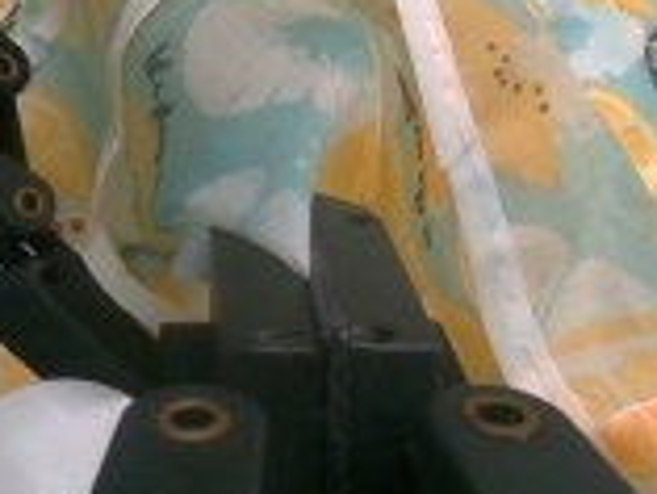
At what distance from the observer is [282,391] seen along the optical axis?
107mm

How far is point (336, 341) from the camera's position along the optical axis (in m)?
0.107

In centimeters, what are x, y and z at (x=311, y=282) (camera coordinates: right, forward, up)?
(-0.3, 12.3, -0.5)

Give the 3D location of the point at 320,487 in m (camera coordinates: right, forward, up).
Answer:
(-0.001, 0.108, -0.028)

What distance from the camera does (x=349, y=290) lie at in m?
0.117

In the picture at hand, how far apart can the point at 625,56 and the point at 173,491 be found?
9.67 inches

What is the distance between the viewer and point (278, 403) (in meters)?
0.107

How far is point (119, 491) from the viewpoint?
80 mm

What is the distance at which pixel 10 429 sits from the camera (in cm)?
14.0

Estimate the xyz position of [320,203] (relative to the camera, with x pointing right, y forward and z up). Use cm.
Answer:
(-0.2, 14.1, 0.7)

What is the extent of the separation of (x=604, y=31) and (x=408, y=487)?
0.224 m

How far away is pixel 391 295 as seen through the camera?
118 mm

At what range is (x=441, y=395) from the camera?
10.1cm

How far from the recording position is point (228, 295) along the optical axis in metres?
0.119
